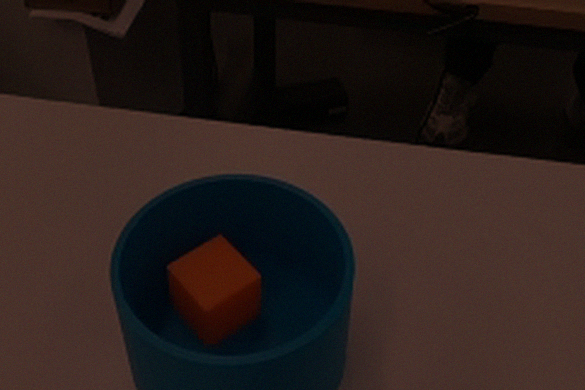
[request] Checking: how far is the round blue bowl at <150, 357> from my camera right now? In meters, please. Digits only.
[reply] 0.464
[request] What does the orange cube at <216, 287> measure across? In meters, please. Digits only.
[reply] 0.066
